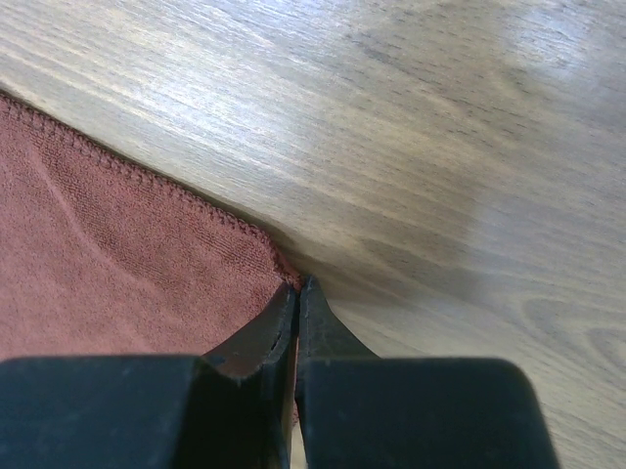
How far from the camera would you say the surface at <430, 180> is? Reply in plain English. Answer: Depth: 11.8 cm.
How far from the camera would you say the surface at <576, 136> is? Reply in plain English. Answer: Depth: 10.1 cm.
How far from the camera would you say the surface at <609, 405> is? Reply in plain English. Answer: Depth: 13.9 cm.
